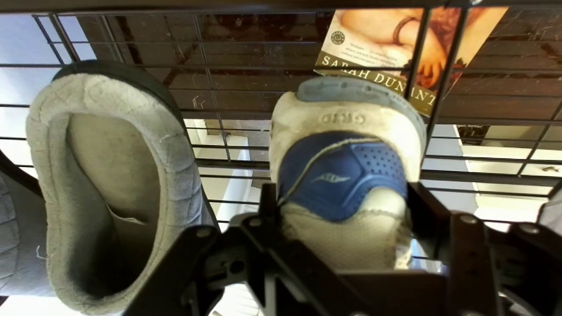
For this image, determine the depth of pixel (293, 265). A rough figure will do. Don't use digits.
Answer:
nine centimetres
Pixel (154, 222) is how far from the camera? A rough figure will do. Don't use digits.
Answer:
twenty-four centimetres
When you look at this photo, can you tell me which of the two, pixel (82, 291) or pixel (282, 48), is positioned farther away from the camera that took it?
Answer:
pixel (282, 48)
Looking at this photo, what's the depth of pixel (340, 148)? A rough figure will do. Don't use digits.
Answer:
fourteen centimetres
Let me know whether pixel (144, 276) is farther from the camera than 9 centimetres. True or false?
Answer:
true
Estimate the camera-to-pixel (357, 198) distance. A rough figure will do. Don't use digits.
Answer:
thirteen centimetres
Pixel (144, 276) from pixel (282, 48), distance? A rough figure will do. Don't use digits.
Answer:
thirty-nine centimetres
